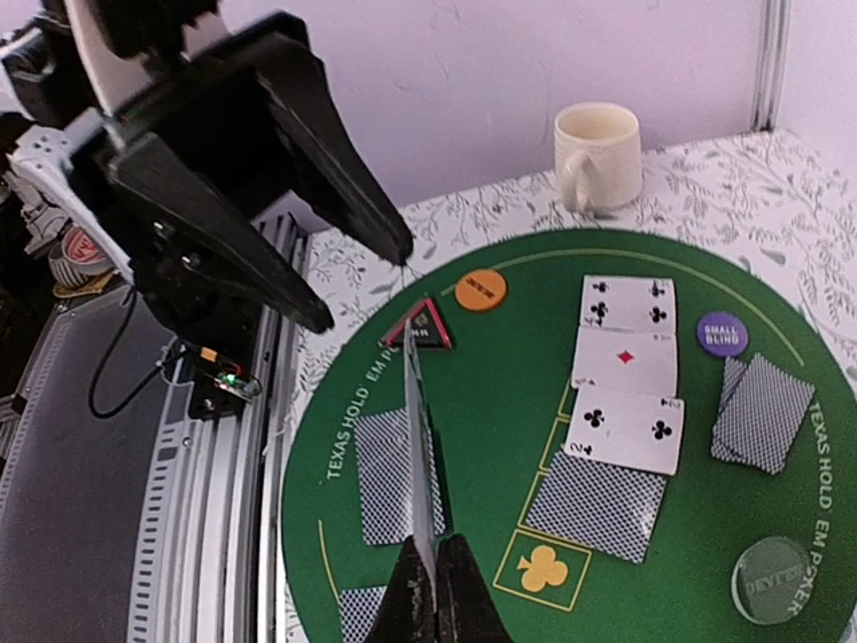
Please determine how far apart the green mat located at column 496, row 403 and the orange disc located at column 481, row 287 are. Roughly 12.4 cm.
Determine the physical width of the orange disc located at column 481, row 287. About 4.9 cm across.
So how far away from us is the orange disc located at column 481, row 287 in this picture? Approximately 43.1 cm.
How far back from the lens is the face-down card located at column 596, row 503? 28.3 cm from the camera.
camera to the green mat located at column 496, row 403 distance pls The camera is 35.4 cm from the green mat located at column 496, row 403.
Guess how far the dark blue disc located at column 723, row 334 is from the lens. I'd estimate 32.8 cm.
